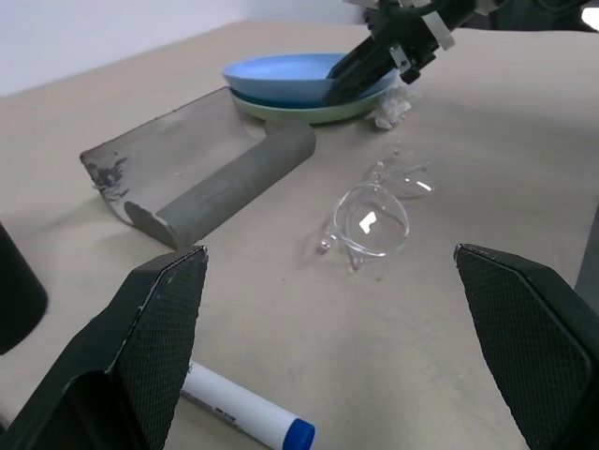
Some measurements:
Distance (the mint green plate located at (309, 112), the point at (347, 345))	0.246 m
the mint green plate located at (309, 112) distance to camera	0.355 m
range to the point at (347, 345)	0.172 m
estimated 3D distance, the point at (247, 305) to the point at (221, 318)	0.015 m
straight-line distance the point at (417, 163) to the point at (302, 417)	0.211 m
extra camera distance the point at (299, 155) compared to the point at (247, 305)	0.109 m
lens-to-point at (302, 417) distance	0.147 m
